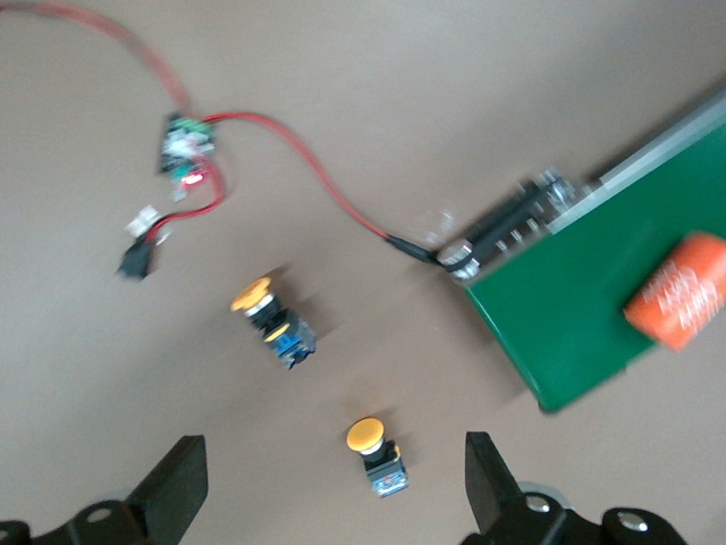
Sweeping your eyes right to left across the picture, which one do you see second, the orange cylinder at (684, 294) or the yellow-capped button at (366, 432)?
the yellow-capped button

Suppose a coordinate system puts the orange cylinder at (684, 294) at a lower x than the yellow-capped button at (366, 432). Toward which image side, right or left, does x increase?
left

